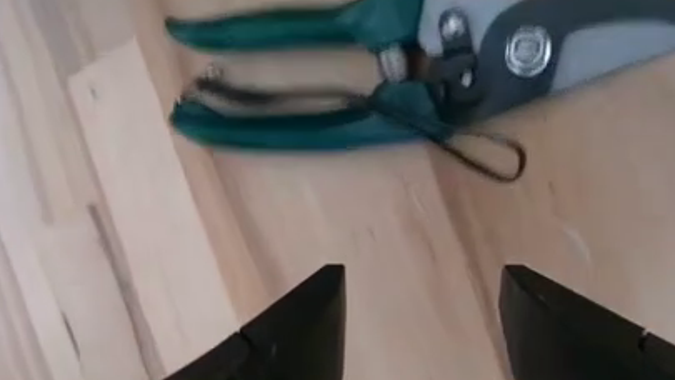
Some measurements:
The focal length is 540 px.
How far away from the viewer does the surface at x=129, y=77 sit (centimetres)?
21.9 cm.

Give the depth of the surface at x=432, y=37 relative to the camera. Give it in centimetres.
15.6 cm.

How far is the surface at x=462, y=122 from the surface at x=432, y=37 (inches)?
1.0 in.

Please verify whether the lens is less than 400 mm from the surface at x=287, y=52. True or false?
True.

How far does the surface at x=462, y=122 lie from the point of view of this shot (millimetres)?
156 mm.

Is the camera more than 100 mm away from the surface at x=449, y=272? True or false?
True.

